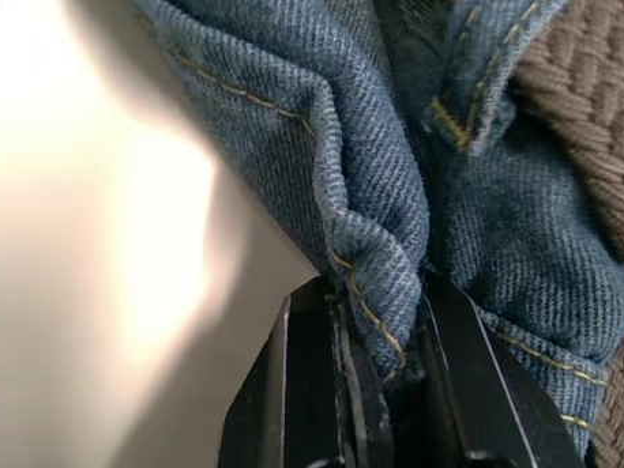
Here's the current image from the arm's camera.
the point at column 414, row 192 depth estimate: 76 millimetres
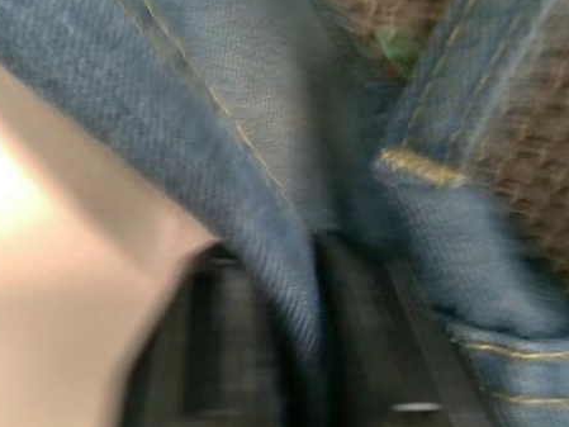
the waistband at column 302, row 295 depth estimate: 73 millimetres
